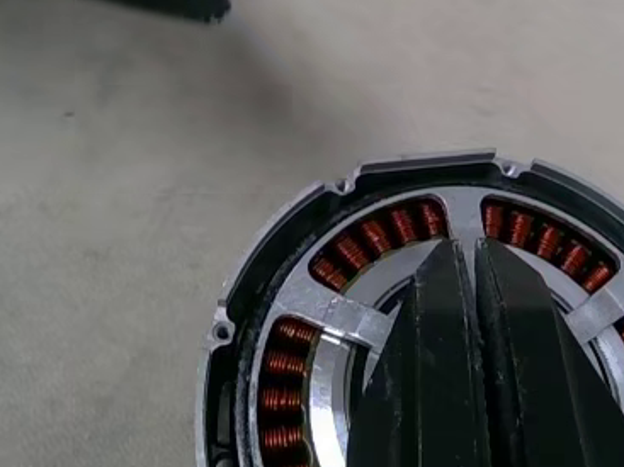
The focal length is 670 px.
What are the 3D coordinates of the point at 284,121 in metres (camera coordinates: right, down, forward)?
(-0.006, -0.026, 0.154)

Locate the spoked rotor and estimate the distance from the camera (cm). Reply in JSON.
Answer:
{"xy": [303, 377], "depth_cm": 10.1}

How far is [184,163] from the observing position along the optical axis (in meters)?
0.147

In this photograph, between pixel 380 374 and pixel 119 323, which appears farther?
pixel 119 323

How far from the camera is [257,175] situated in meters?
0.148

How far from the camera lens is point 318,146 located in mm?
151

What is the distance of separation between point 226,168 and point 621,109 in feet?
0.324

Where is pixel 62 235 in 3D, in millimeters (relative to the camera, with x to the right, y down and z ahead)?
(-48, 0, 137)

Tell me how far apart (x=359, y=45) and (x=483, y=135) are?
3.8cm

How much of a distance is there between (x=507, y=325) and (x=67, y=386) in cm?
8.3

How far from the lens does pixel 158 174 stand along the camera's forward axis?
146 mm

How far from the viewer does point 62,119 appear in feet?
0.488

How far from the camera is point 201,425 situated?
0.097 m

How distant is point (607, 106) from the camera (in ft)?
0.527

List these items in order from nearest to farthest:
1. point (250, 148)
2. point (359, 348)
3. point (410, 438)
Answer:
point (410, 438)
point (359, 348)
point (250, 148)

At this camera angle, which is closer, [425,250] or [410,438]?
[410,438]

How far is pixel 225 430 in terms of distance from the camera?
99 millimetres

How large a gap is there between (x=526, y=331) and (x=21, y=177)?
10.9 cm
